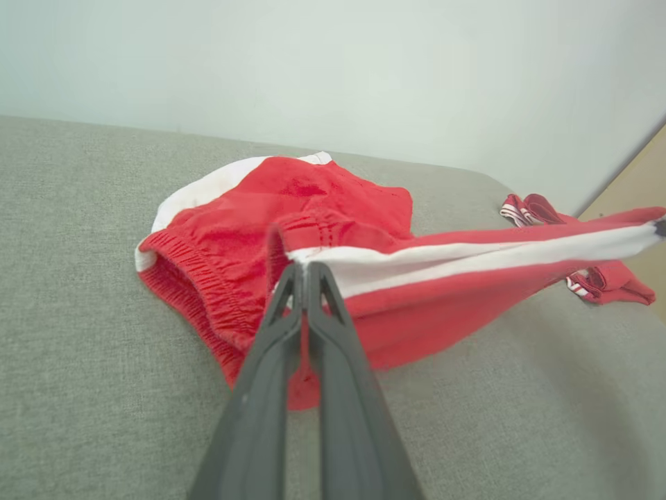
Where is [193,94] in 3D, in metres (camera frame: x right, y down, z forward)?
(-0.219, -0.245, 0.519)

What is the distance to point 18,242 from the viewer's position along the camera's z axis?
0.614 ft

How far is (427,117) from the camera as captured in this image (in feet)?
2.43

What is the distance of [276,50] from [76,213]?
43.2 cm

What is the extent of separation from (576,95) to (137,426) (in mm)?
1112

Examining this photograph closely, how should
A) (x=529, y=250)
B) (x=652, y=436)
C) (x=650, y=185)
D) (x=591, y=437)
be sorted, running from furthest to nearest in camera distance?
(x=650, y=185) → (x=652, y=436) → (x=591, y=437) → (x=529, y=250)

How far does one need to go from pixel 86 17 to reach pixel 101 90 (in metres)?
0.09

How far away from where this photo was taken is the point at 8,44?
38.0 cm

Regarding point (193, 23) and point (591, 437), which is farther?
point (193, 23)

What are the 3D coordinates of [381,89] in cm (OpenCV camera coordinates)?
(9.1, -30.1, 65.5)

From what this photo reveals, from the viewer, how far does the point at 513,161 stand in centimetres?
95.3

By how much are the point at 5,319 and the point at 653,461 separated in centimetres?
47.5

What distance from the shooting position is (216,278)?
0.651 feet

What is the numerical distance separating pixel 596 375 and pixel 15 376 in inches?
17.38

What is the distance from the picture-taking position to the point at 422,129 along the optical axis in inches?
29.81

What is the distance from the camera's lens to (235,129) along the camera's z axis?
1.910ft

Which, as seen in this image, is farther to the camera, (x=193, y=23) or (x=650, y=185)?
(x=650, y=185)

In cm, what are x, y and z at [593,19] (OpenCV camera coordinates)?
(55.4, -49.0, 75.1)

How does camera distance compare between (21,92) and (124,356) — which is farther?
(21,92)

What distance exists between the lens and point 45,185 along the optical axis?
0.23 m

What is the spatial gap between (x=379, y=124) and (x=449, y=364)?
0.56m

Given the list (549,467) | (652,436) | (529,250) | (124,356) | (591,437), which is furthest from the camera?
(652,436)

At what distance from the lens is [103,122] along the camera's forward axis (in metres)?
0.48
